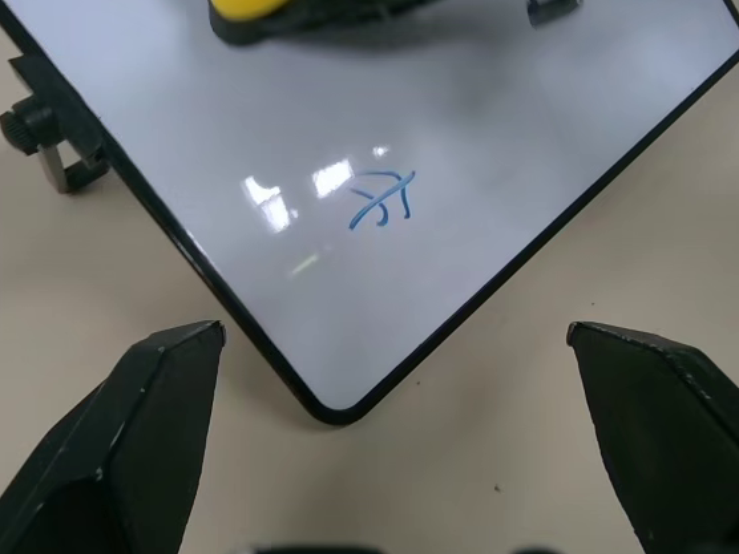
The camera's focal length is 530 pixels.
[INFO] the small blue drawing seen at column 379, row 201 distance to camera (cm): 17.5
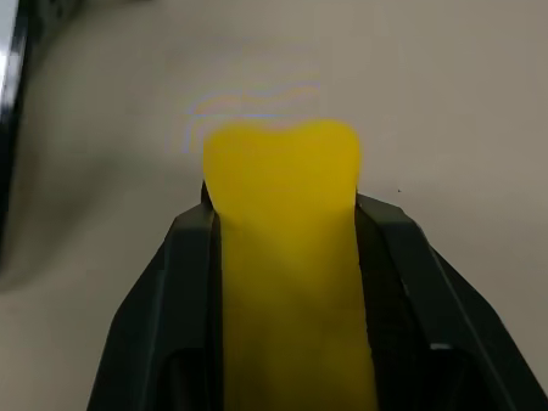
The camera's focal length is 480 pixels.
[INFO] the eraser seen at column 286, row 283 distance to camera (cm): 8.5
